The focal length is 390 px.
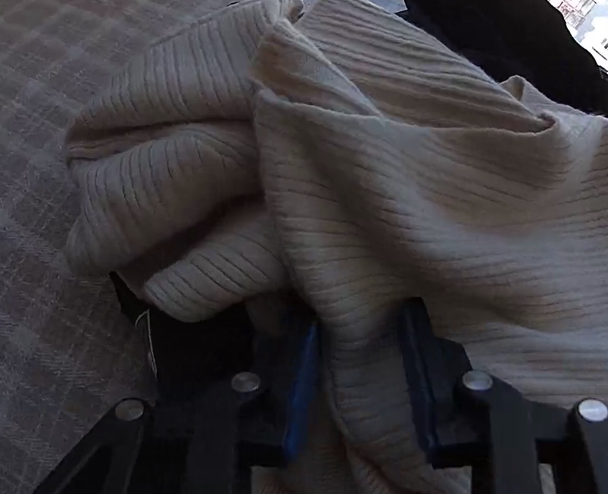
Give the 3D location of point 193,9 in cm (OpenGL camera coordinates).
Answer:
(-9.9, 19.3, -27.3)

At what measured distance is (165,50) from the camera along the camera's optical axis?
4.82 inches

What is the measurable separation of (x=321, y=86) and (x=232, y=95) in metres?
0.029

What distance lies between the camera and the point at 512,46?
153mm

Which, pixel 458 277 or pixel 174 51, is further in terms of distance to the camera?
pixel 174 51

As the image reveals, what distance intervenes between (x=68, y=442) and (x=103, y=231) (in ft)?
0.307

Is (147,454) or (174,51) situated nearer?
(147,454)

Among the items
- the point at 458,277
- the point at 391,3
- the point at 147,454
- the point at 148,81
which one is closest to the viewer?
the point at 147,454

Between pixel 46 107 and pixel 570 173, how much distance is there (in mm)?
269

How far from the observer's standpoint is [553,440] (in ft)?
0.193

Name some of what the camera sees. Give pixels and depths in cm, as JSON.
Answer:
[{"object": "cream sweater", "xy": [423, 189], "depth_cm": 9.8}]

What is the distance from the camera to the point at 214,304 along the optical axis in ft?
0.386

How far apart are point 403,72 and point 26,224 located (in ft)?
0.614

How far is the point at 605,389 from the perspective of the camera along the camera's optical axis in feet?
0.260

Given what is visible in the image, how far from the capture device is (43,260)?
0.158 meters

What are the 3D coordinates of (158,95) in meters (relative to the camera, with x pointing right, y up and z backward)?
(-0.049, 0.048, -0.115)

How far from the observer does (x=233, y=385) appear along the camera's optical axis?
83 millimetres

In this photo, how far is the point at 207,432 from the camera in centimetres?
6.8
